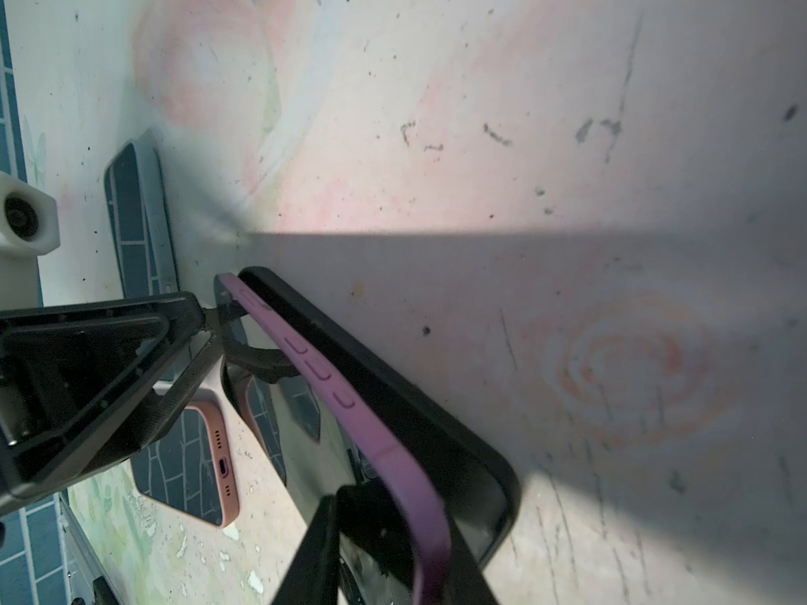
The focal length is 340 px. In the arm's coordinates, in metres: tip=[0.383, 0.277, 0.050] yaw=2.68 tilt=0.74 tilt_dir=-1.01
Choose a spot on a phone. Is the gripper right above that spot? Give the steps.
Phone: pixel (183, 469)
Spot straight below the gripper: (435, 456)
Offset right in the picture ≈ -0.185 m
Offset up in the picture ≈ -0.063 m
Picture right, in the arm's axes = (cos(yaw), sin(yaw)) = (cos(2.68), sin(2.68)) = (-0.895, 0.445)
Picture up, in the arm's axes = (-sin(yaw), cos(yaw)) = (-0.445, -0.895)
Move = offset right × picture right + offset up × picture up = -0.185 × (-0.895, 0.445) + (-0.063) × (-0.445, -0.895) = (0.194, -0.026) m
Target = tip + move = (0.383, 0.277) + (0.194, -0.026) = (0.577, 0.251) m
Length of the move = √(0.194² + (-0.026)²) = 0.196 m
Lined up (within 0.02 m)? 0.196 ≥ 0.02, so no
